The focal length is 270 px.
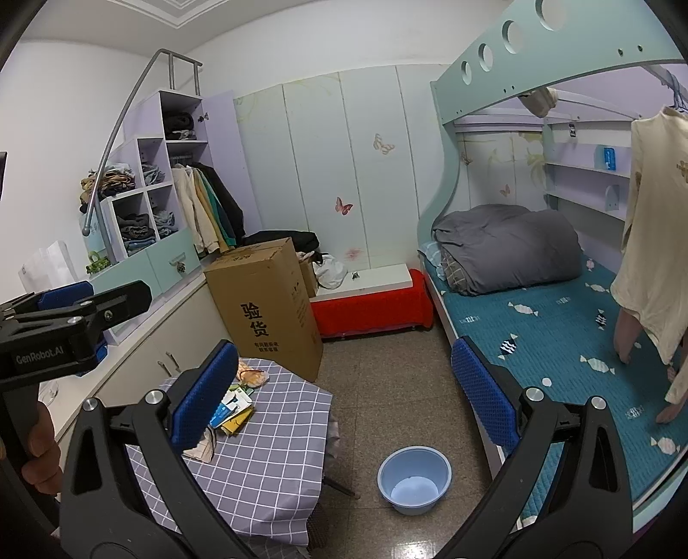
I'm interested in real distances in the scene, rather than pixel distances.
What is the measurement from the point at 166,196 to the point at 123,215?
0.335m

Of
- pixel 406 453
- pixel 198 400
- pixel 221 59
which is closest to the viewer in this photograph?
pixel 198 400

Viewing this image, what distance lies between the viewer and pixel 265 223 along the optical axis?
6.247 feet

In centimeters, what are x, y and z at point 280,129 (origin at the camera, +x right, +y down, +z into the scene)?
(-46.0, -94.7, 164.8)

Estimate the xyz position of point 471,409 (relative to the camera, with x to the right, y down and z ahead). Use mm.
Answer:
(625, 718, 1072)

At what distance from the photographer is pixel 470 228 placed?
1474 mm

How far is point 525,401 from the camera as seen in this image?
0.062 metres

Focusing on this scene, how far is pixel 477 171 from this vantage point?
164.4 cm

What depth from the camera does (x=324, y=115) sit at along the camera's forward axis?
1.601 metres

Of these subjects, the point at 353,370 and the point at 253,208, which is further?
the point at 253,208

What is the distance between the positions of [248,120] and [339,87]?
0.686 metres

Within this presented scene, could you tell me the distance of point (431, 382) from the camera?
133.2 centimetres

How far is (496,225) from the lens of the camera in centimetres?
141.3

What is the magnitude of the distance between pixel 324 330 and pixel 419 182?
1.213 m

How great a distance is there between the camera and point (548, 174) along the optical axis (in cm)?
153.6

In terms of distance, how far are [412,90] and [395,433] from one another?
205.1 cm

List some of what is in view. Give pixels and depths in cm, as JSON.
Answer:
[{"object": "trash", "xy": [232, 408], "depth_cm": 47.9}, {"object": "empty light-blue bucket", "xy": [414, 479], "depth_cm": 79.2}]

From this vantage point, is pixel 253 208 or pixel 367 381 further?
pixel 253 208
